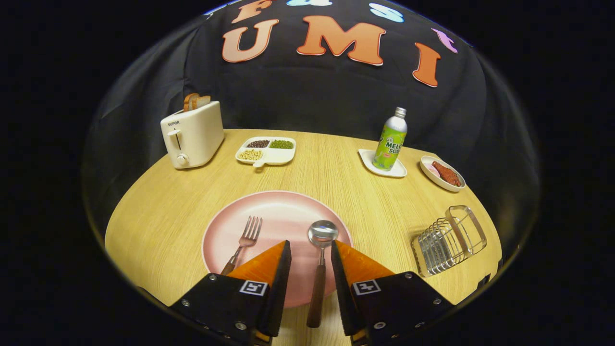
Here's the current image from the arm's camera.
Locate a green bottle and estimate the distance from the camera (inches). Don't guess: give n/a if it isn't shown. column 390, row 140, 13.4 inches
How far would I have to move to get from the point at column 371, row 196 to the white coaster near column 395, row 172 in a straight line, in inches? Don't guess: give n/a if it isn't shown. 5.9
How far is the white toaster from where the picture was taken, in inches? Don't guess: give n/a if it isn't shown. 10.6
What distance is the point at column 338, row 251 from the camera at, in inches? 4.9
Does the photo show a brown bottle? Nope.
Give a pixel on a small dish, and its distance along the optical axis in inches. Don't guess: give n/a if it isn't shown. column 442, row 174, 15.2 inches
